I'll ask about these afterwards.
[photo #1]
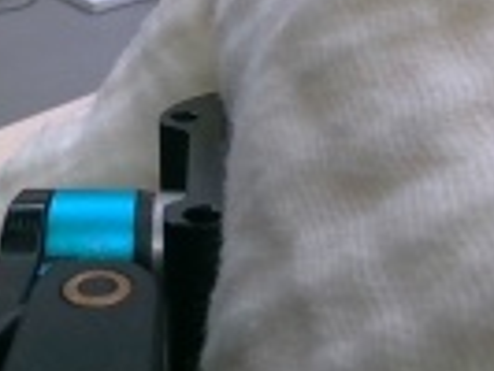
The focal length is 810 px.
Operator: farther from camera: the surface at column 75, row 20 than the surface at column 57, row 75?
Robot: yep
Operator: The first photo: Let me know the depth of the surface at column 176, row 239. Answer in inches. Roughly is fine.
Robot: roughly 4 in
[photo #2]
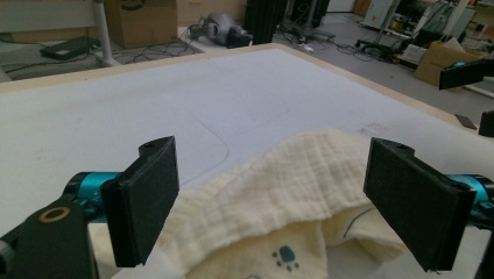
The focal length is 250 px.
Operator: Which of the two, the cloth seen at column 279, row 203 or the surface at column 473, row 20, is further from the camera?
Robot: the surface at column 473, row 20
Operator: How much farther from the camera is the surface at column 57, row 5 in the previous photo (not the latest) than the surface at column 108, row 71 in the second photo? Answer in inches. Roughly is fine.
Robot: 79 in
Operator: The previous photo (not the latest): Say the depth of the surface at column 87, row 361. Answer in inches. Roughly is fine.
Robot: roughly 3 in
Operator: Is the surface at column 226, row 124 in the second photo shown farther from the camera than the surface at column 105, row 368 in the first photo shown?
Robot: yep
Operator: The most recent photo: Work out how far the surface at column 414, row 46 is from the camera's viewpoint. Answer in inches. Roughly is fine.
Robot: roughly 113 in
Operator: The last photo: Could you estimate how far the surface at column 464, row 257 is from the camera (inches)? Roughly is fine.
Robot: roughly 8 in
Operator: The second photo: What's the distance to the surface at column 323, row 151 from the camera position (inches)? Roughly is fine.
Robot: roughly 7 in
